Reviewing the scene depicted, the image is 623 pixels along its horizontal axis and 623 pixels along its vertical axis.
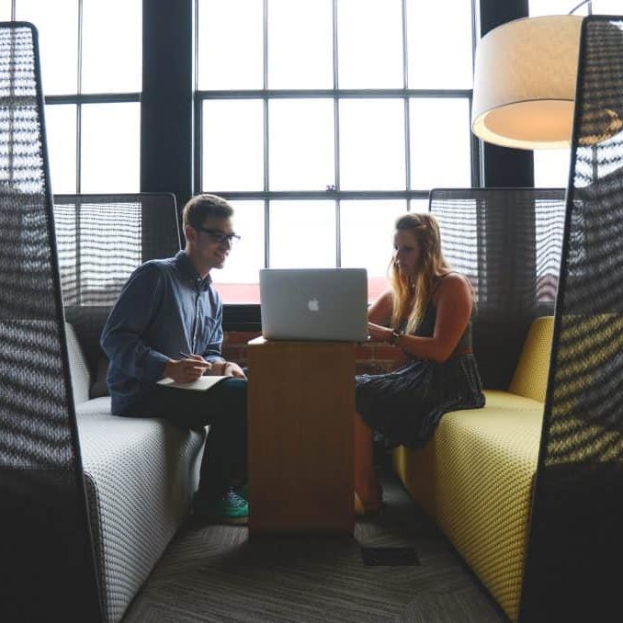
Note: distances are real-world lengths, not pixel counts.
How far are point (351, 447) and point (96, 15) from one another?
2731 mm

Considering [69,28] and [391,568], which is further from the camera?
[69,28]

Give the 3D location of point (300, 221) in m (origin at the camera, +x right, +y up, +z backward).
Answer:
(-0.06, 0.48, -3.17)

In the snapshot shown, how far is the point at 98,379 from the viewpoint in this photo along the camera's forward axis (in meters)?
2.56

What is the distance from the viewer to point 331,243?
3150 millimetres

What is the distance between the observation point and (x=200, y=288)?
2.33m

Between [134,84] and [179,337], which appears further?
[134,84]

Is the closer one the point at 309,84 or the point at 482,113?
the point at 482,113

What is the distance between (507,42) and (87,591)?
5.99 feet

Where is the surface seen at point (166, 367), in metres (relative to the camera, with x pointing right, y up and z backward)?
(-0.48, -0.19, -1.98)

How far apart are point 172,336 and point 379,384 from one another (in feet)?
2.60

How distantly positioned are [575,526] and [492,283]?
1742 millimetres

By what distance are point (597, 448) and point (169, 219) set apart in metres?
2.16

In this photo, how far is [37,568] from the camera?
3.86 feet

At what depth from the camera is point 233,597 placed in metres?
1.56

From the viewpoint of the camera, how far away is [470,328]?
2287mm

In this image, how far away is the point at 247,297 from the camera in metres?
3.13

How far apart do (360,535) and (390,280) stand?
104 centimetres

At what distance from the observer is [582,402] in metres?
1.12

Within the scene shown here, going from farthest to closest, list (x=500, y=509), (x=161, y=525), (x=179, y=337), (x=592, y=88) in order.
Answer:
(x=179, y=337) → (x=161, y=525) → (x=500, y=509) → (x=592, y=88)

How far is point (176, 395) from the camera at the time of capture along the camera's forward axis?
6.73ft

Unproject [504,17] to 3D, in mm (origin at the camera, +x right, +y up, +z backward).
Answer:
(994, 1516, -3066)

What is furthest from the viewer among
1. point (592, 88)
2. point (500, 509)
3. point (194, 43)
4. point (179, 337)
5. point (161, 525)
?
point (194, 43)
